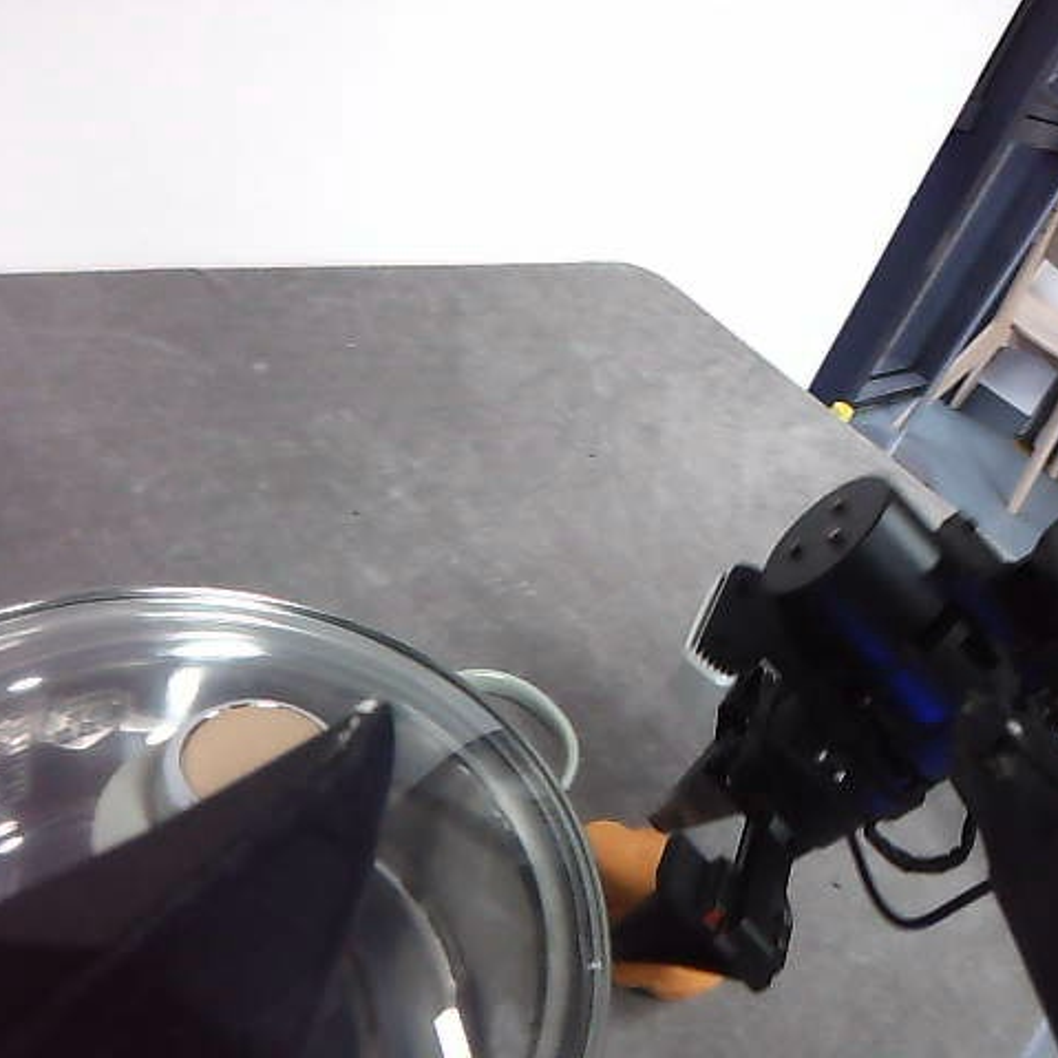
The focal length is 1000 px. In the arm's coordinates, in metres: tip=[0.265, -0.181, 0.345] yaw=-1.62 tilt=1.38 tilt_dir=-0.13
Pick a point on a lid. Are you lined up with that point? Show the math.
Lid: at (109, 710)
Where the gripper would land if it went straight down: below the image
Offset right in the image ≈ -0.126 m
Offset up in the image ≈ 0.158 m
Image right, in the arm's axes = (cos(yaw), sin(yaw)) = (cos(-1.62), sin(-1.62)) = (-0.049, -0.999)
Image up, in the arm's axes = (-sin(yaw), cos(yaw)) = (0.999, -0.049)
Move = offset right · image right + offset up · image up = -0.126 · (-0.049, -0.999) + 0.158 · (0.999, -0.049) = (0.164, 0.118) m
New position = tip + move = (0.265, -0.181) + (0.164, 0.118) = (0.429, -0.063) m
Length of the move = √(0.164² + 0.118²) = 0.202 m
Lined up (within 0.02 m)? 0.202 ≥ 0.02, so no
